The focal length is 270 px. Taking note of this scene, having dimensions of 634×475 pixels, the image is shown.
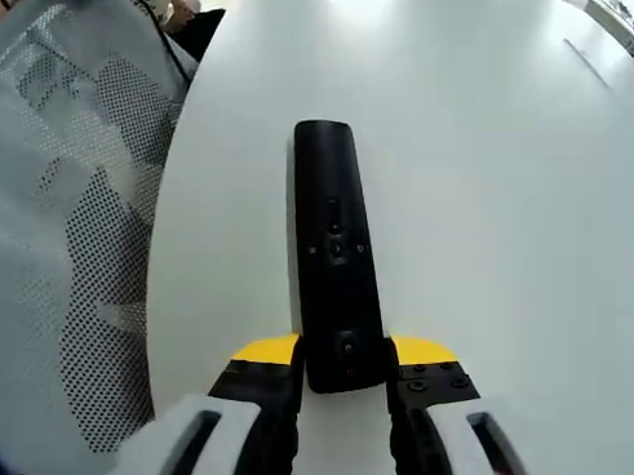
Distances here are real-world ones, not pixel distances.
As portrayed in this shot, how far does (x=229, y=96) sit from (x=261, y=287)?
0.539ft

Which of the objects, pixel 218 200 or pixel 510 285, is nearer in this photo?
pixel 510 285

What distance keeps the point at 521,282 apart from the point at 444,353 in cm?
8.0

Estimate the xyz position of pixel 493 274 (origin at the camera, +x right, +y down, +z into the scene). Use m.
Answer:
(0.099, 0.023, 0.130)

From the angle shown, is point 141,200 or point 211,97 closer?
point 141,200

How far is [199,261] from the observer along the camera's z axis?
0.501 ft

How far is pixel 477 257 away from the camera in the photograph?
13.5 cm

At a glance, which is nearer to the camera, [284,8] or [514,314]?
[514,314]

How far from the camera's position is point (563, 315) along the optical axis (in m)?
0.112

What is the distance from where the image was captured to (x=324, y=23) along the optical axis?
23.8 cm

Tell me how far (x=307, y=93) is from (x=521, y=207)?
0.178 metres

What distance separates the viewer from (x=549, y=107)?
16.8 cm

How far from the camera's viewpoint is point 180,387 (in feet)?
0.416

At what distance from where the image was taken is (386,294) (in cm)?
13.5

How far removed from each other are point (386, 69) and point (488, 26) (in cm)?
21.7

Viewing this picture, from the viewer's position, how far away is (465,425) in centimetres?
4.9

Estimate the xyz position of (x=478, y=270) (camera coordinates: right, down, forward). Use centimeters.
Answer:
(8.9, 2.0, 13.2)
